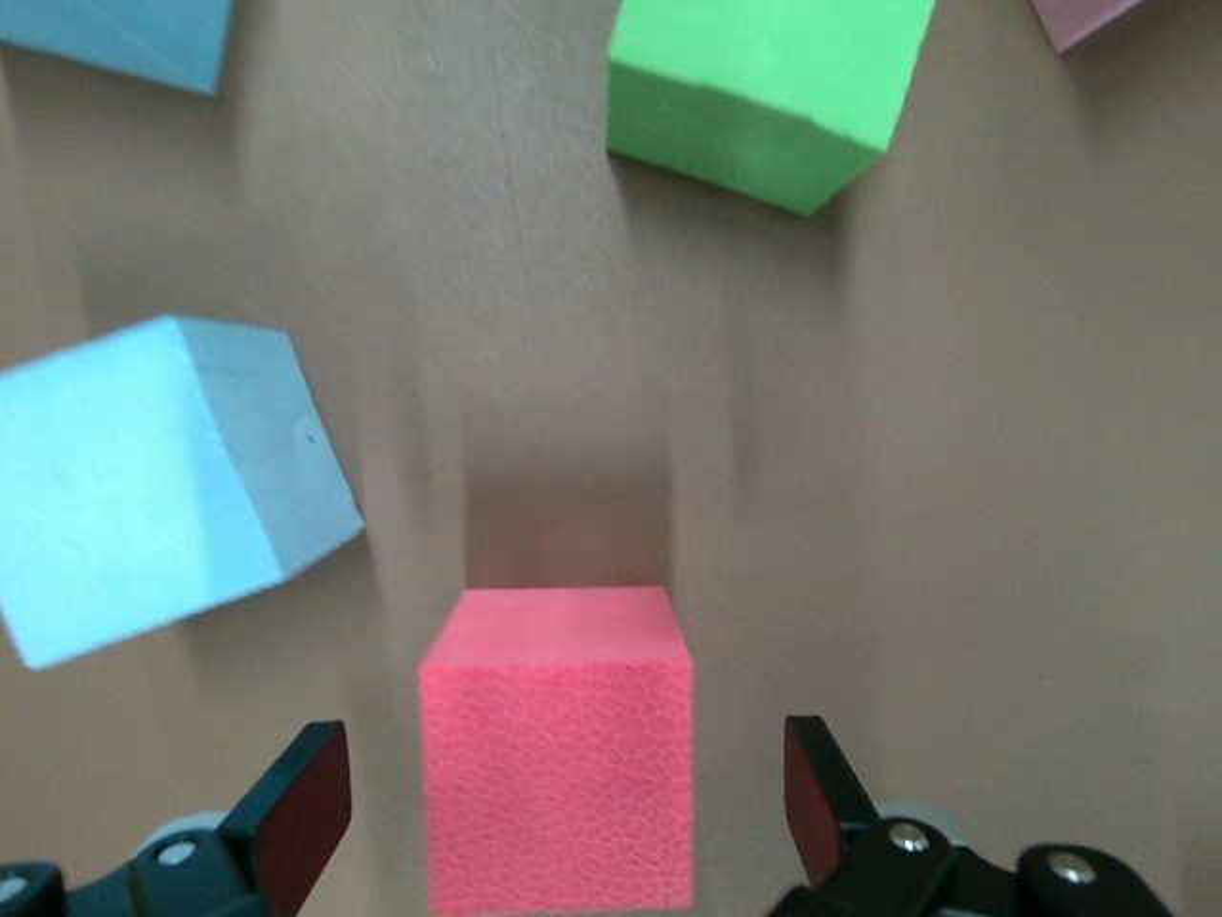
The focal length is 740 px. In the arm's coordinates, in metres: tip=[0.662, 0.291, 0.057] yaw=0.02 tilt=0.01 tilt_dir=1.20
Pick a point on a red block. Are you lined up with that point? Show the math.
Red block: at (554, 746)
Where the gripper would land: (566, 730)
Error right in the image ≈ -0.002 m
Error up in the image ≈ -0.002 m
Image right, in the arm's axes = (cos(yaw), sin(yaw)) = (cos(0.02), sin(0.02)) = (1.000, 0.020)
Image up, in the arm's axes = (-sin(yaw), cos(yaw)) = (-0.020, 1.000)
Move = error right · image right + error up · image up = -0.002 · (1.000, 0.020) + (-0.002) · (-0.020, 1.000) = (-0.002, -0.002) m
New position = tip + move = (0.662, 0.291) + (-0.002, -0.002) = (0.660, 0.289) m
Length of the move = √((-0.002)² + (-0.002)²) = 0.003 m
Lined up (within 0.02 m)? 0.003 < 0.02, so yes
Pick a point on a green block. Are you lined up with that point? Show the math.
Green block: at (764, 86)
Where the gripper would land: (566, 730)
Error right in the image ≈ 0.044 m
Error up in the image ≈ 0.137 m
Image right, in the arm's axes = (cos(yaw), sin(yaw)) = (cos(0.02), sin(0.02)) = (1.000, 0.020)
Image up, in the arm's axes = (-sin(yaw), cos(yaw)) = (-0.020, 1.000)
Move = error right · image right + error up · image up = 0.044 · (1.000, 0.020) + 0.137 · (-0.020, 1.000) = (0.041, 0.138) m
New position = tip + move = (0.662, 0.291) + (0.041, 0.138) = (0.703, 0.429) m
Length of the move = √(0.041² + 0.138²) = 0.144 m
Lined up (within 0.02 m)? 0.144 ≥ 0.02, so no
